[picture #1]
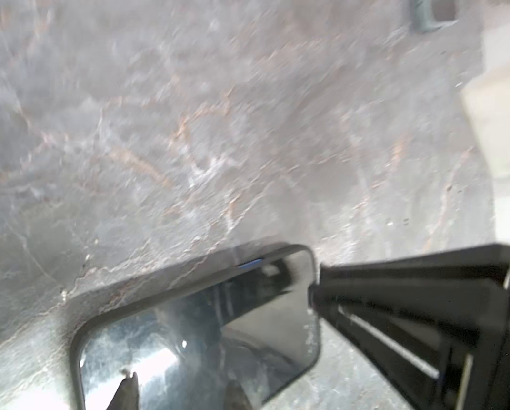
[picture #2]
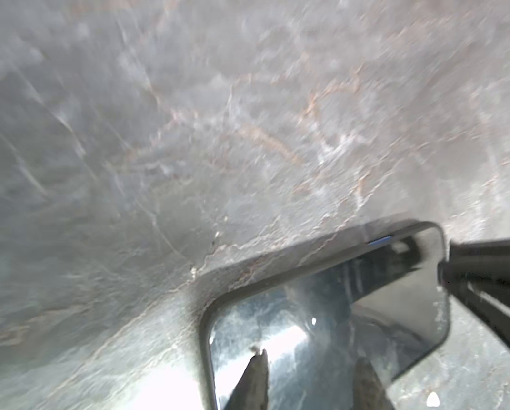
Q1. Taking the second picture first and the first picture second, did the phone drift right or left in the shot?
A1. left

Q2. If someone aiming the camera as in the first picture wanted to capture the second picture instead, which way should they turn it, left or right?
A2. left

